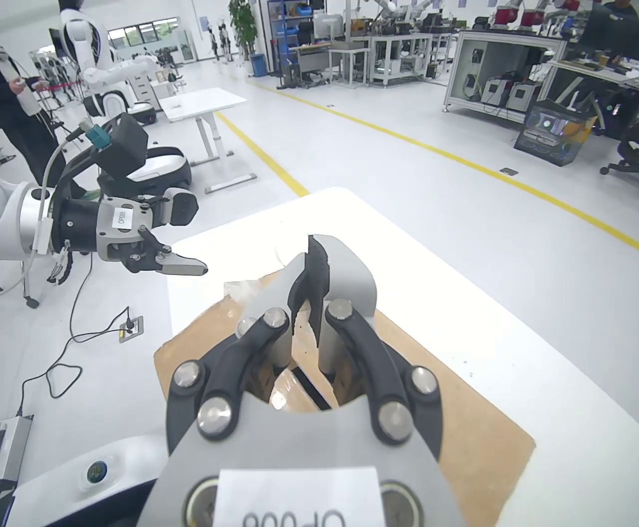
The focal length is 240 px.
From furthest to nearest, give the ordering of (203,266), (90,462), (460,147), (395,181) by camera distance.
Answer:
(460,147), (395,181), (90,462), (203,266)

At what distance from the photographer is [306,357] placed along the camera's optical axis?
9.74 inches

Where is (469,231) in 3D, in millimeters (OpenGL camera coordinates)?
(1024, 167, -1468)

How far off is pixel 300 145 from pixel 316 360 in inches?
104.99

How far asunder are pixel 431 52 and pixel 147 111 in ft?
15.706

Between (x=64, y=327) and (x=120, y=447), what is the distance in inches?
41.60

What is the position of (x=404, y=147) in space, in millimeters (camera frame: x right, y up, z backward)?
(975, 1109, -2346)

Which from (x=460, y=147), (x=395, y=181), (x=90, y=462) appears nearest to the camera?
(x=90, y=462)

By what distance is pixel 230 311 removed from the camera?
29.7 centimetres

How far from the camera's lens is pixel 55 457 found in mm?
816

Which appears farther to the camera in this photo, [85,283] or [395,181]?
[395,181]

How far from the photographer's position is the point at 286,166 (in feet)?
7.437

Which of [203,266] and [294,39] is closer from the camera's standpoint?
[203,266]

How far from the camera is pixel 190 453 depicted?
0.051 meters

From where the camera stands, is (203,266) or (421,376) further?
(203,266)

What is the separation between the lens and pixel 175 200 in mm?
330

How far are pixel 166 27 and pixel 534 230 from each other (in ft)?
24.049

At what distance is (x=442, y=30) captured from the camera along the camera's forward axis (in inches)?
141.55

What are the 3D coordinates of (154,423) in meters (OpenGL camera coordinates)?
(-0.593, -0.644, -0.904)

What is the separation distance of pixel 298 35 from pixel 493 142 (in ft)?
12.768

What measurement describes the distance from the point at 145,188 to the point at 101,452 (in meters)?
1.828

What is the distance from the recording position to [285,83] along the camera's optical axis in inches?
171.25

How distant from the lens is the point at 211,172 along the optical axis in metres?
2.318
